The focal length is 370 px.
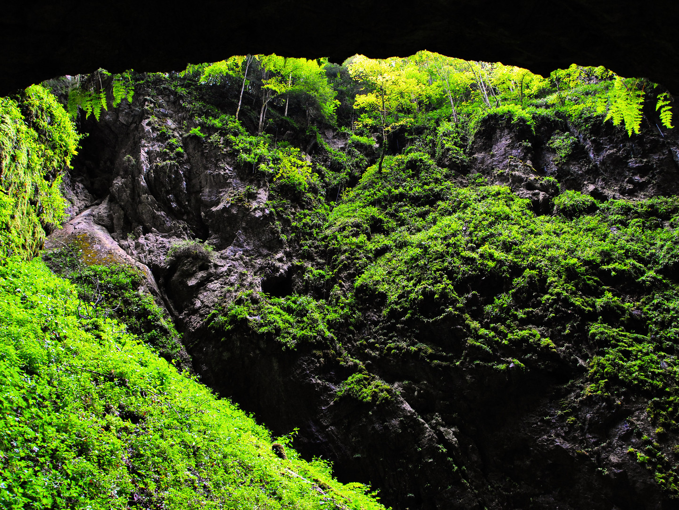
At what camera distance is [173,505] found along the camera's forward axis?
15.7ft

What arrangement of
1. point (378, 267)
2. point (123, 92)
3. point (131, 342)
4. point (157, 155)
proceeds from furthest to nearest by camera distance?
point (157, 155)
point (378, 267)
point (131, 342)
point (123, 92)

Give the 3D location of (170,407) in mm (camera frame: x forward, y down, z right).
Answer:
(6658, 2719, -3008)

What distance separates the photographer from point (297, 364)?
10.7 meters

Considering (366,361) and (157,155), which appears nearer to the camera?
(366,361)

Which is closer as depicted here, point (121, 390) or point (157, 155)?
point (121, 390)

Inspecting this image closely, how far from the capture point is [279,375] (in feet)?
35.0

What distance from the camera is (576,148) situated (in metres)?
15.0

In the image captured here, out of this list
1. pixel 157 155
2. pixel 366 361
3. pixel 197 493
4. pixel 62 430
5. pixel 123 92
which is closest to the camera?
pixel 123 92

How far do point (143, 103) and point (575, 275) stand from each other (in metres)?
18.5

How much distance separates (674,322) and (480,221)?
235 inches

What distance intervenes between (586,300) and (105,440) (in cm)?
1071

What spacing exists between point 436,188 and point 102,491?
48.6ft

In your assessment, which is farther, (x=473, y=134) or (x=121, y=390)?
(x=473, y=134)

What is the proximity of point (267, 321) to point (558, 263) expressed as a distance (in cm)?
879

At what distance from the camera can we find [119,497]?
4.31 metres

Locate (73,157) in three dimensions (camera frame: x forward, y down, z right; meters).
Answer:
(14.40, -3.74, -10.21)

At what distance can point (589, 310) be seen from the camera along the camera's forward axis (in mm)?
9298

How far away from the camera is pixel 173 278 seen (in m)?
13.1

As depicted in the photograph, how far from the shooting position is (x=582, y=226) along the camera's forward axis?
39.7ft

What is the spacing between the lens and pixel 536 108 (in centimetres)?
1729

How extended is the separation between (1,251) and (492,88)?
23402 mm

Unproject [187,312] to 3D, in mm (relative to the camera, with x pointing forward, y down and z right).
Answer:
(12335, 1916, -5033)
